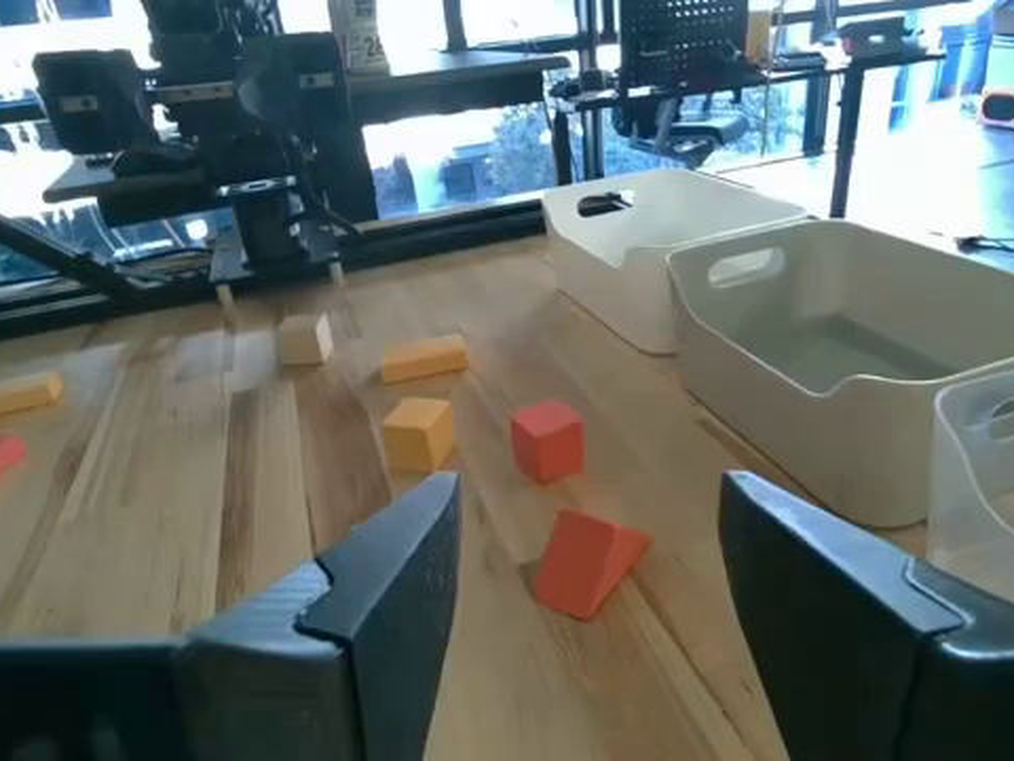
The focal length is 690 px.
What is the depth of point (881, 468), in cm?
29.2
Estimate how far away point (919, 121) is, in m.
4.85
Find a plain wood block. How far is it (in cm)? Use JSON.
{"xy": [419, 423], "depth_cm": 37.2}
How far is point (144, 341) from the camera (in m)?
0.59
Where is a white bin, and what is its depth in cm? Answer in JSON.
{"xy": [837, 318], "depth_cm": 46.7}
